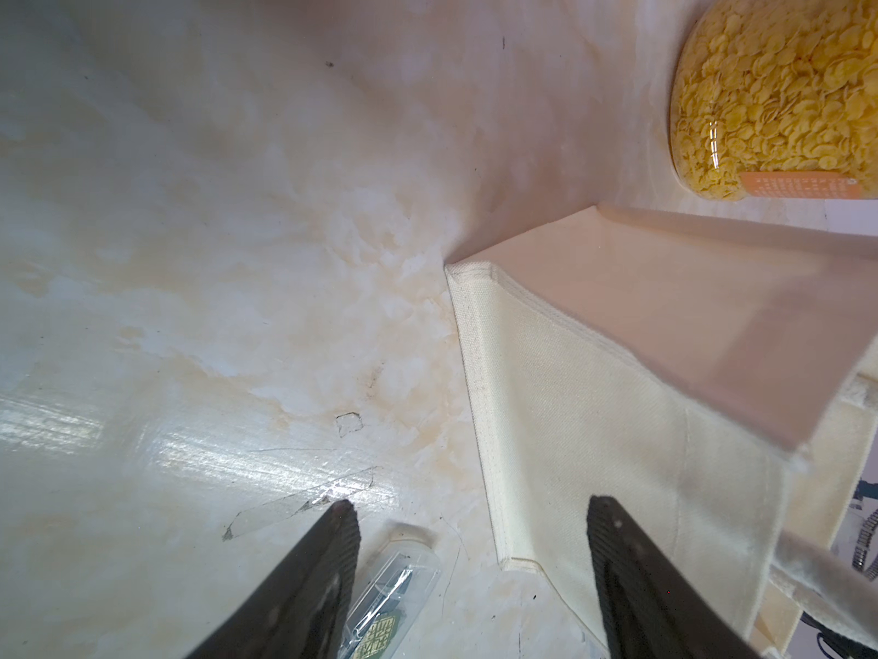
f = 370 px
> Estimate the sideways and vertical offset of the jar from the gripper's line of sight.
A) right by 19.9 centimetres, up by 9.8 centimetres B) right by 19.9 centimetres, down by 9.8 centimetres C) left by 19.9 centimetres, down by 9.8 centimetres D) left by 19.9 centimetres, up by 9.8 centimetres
A
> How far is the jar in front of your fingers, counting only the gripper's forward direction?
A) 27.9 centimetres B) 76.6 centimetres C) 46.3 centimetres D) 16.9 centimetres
D
